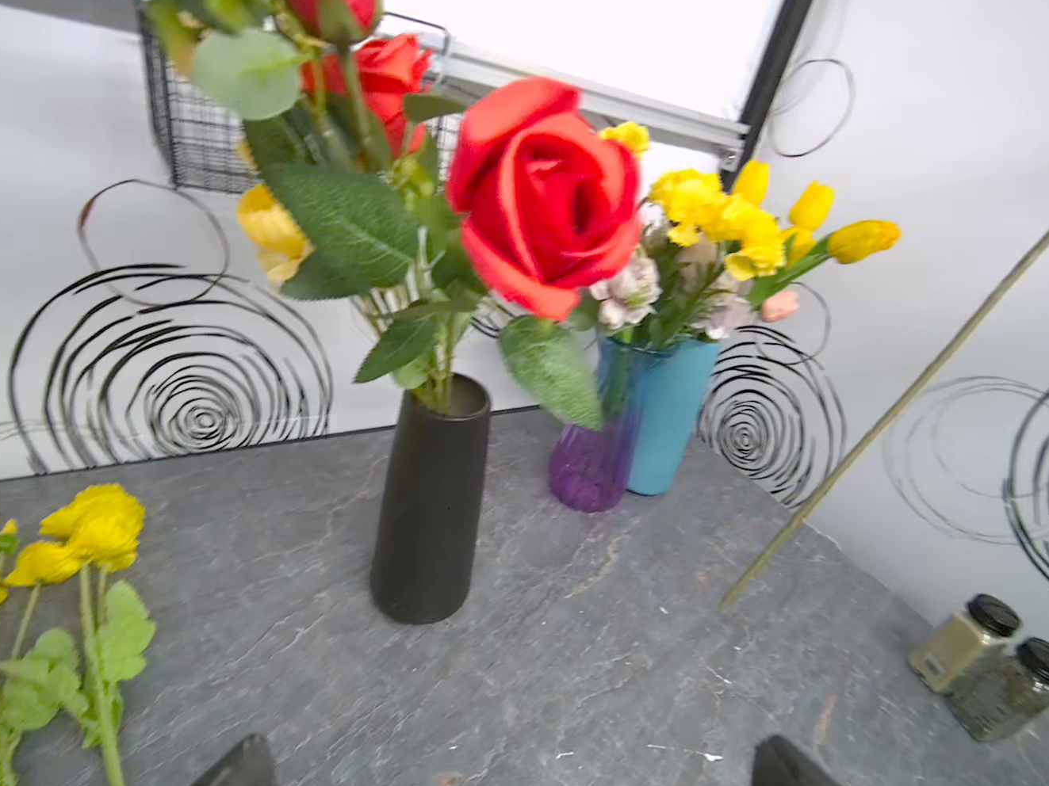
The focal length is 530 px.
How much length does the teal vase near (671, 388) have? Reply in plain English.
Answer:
Around 0.210 meters, longest side.
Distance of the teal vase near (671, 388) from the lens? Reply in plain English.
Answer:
About 0.646 meters.
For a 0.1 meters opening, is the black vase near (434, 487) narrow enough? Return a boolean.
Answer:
true
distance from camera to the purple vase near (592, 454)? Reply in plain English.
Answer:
Roughly 0.660 meters.
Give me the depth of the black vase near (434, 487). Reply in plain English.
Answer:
Roughly 0.422 meters from the viewpoint.
